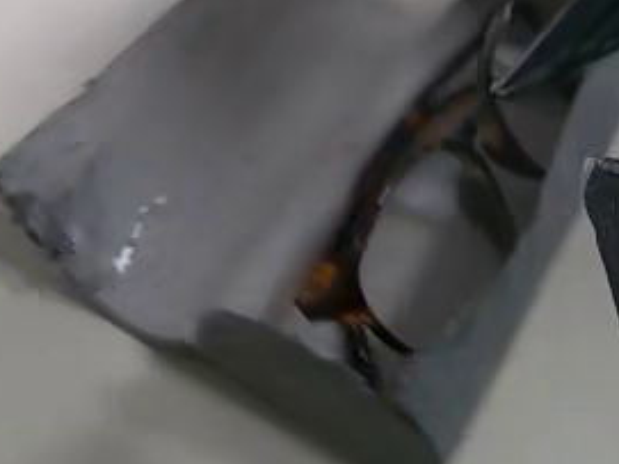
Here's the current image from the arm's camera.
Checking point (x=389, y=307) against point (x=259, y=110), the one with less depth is point (x=389, y=307).
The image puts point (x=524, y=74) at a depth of 20.7 cm.
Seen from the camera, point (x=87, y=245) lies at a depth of 22.9 cm.
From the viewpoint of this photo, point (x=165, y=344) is 21.4 cm away.
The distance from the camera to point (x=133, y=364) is 21.0 cm.
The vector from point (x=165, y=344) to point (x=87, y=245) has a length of 3.5 cm.
